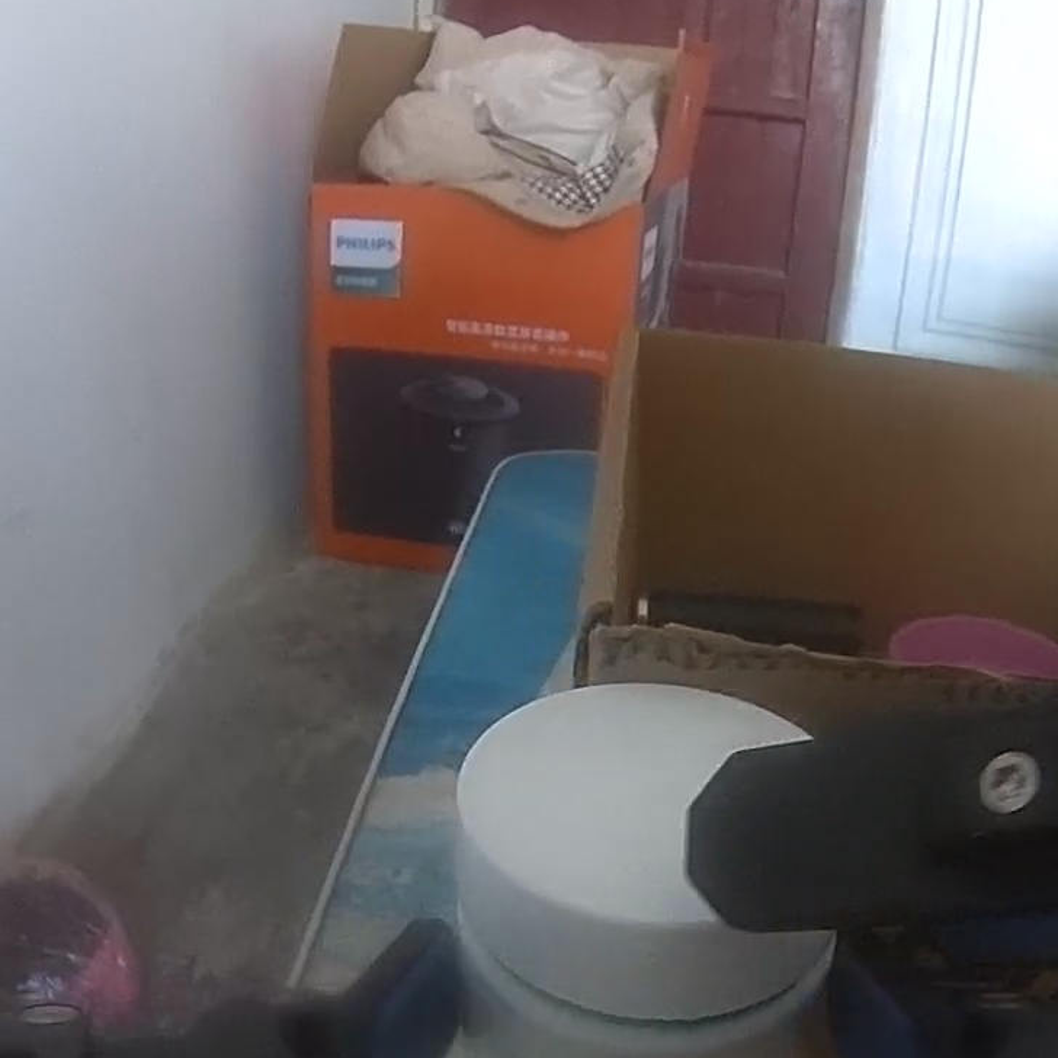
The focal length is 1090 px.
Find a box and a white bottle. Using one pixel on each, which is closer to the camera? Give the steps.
Box: at (465, 329), depth ≈ 125.7 cm
White bottle: at (635, 1031), depth ≈ 11.6 cm
Depths: 11.6 < 125.7
Closer to the camera: white bottle
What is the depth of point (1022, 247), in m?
1.866
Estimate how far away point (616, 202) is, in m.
1.150
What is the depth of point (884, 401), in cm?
34.4
